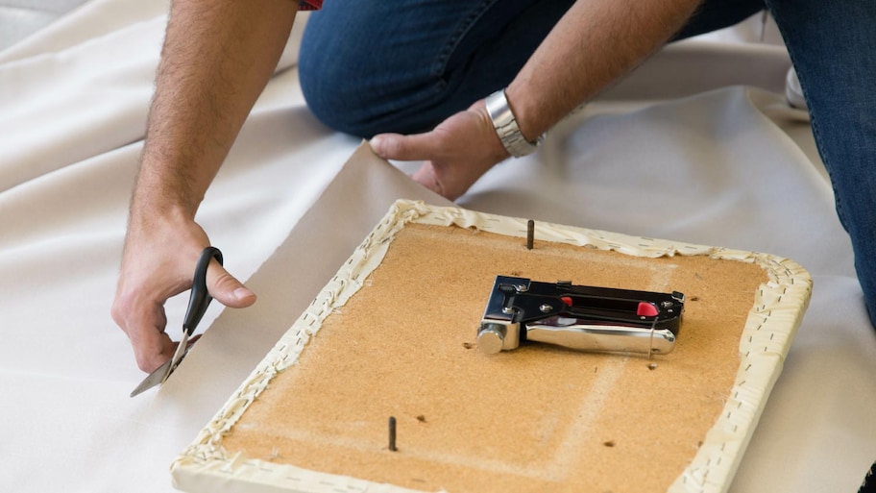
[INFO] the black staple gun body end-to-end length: 156 mm
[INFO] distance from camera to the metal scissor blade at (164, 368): 1186 mm
